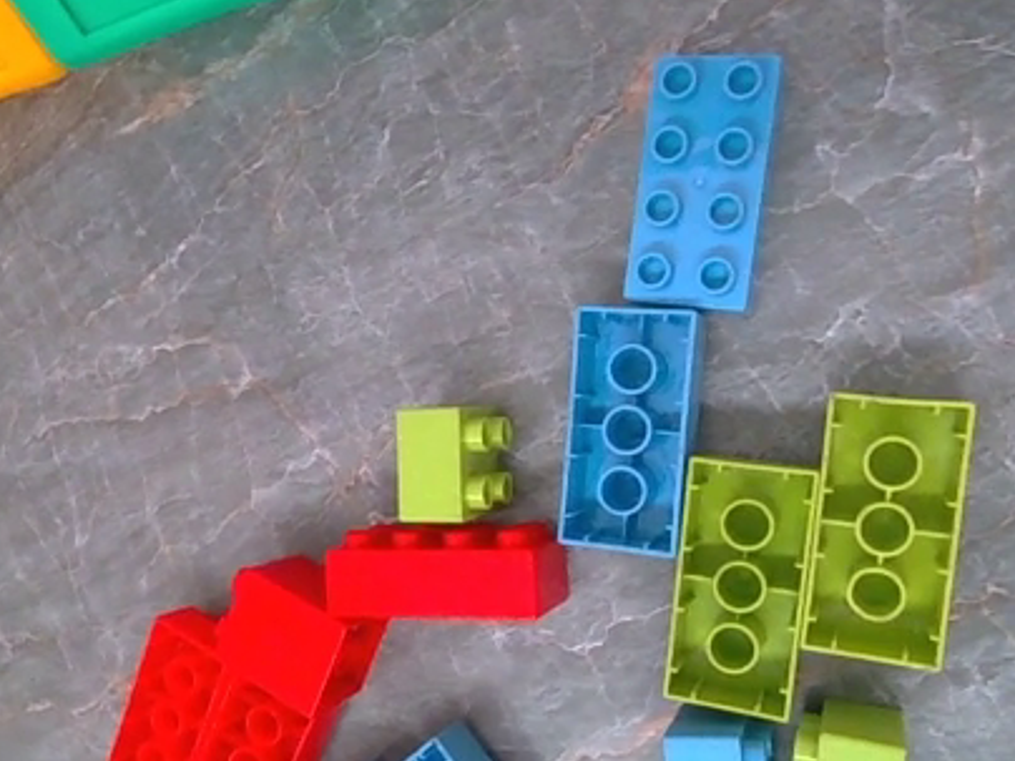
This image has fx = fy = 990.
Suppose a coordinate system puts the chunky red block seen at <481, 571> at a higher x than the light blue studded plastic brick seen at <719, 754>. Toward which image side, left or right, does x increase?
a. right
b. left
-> b
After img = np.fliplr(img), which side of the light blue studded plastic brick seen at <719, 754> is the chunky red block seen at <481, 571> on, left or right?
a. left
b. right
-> b
